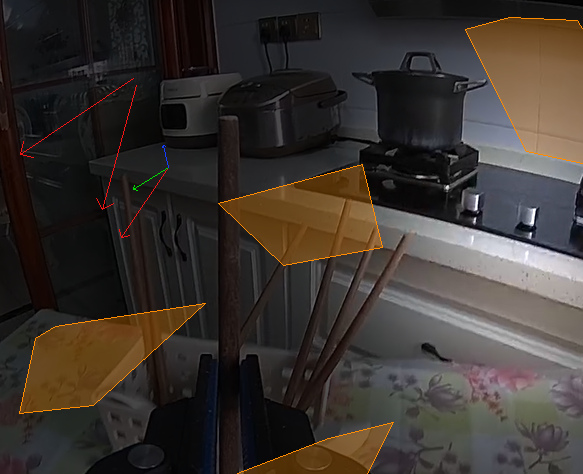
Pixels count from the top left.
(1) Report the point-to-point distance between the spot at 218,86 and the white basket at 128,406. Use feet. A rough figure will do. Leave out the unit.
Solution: 4
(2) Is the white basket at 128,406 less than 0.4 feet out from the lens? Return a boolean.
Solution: False
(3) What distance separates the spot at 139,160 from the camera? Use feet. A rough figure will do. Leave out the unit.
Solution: 4
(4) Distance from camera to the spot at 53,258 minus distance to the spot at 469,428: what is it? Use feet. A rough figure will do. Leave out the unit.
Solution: 3
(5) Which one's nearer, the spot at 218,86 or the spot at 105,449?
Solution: spot at 105,449
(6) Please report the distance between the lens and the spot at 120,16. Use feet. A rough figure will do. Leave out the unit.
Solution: 5
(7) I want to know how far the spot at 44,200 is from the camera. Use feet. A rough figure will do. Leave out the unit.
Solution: 4
